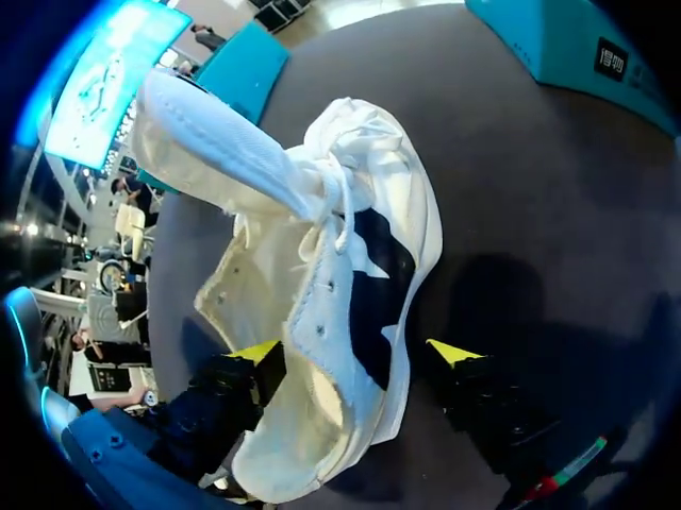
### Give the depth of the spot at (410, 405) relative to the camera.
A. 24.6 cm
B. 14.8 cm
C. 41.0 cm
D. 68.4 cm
B

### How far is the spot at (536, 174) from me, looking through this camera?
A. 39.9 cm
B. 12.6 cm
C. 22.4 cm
B

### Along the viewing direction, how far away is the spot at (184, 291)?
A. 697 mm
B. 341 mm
B

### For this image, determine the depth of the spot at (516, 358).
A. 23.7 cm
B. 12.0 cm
B

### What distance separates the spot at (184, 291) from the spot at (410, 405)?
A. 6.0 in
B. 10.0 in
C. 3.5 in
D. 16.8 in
D

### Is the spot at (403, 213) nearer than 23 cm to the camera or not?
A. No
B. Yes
B

